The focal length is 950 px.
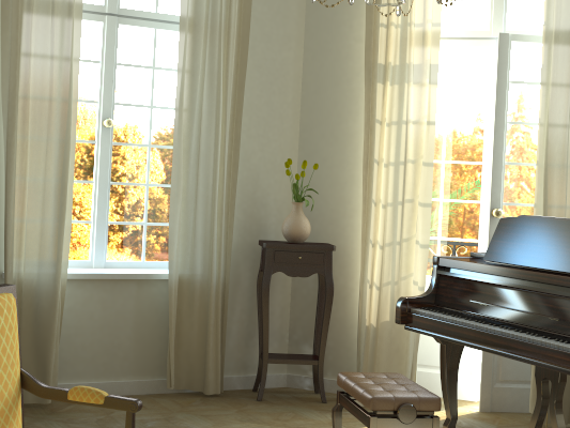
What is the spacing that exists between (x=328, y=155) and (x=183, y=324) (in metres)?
1.67

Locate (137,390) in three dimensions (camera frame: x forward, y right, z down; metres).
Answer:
(6.70, -1.04, 1.24)

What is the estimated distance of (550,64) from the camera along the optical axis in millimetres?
6519

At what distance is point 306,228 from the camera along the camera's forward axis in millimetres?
6818

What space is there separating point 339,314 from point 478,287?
1903 mm

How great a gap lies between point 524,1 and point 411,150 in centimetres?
142

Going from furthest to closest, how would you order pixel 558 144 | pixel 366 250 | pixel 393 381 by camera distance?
pixel 366 250
pixel 558 144
pixel 393 381

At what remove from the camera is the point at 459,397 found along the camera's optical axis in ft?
23.6

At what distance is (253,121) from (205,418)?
221 centimetres

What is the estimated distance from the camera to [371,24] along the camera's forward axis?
687 centimetres

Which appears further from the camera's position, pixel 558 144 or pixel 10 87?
pixel 558 144

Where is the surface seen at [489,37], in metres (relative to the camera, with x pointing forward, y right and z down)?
(7.13, 1.53, -1.32)

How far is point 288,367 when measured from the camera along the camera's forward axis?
727 cm

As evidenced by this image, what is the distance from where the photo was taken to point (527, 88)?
6840mm

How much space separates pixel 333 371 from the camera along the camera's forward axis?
23.5 ft

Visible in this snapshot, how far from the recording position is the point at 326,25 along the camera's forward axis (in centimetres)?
715

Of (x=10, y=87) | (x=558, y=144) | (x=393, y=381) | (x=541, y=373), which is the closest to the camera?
(x=393, y=381)

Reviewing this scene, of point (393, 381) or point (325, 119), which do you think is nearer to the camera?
point (393, 381)

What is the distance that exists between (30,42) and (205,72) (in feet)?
4.11

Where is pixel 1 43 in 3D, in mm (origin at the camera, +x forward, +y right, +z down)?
(5986, -1822, -1097)

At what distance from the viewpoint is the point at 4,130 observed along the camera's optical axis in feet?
19.8

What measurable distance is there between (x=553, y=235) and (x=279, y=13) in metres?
2.96

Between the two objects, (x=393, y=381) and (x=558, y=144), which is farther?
(x=558, y=144)
